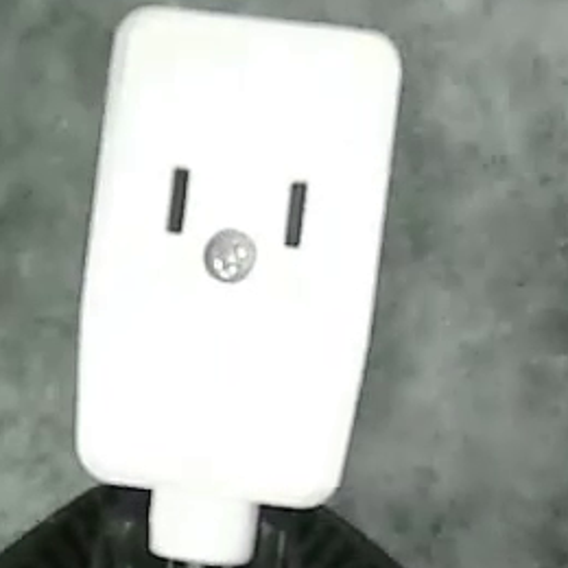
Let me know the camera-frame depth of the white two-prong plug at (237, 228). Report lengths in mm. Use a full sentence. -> Looking through the camera, the white two-prong plug at (237, 228) is about 100 mm away.
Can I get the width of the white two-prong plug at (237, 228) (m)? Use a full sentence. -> Width-wise, the white two-prong plug at (237, 228) comes in at 0.030 m.
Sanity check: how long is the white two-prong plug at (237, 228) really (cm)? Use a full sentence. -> The maximum extent of the white two-prong plug at (237, 228) is roughly 6.0 cm.
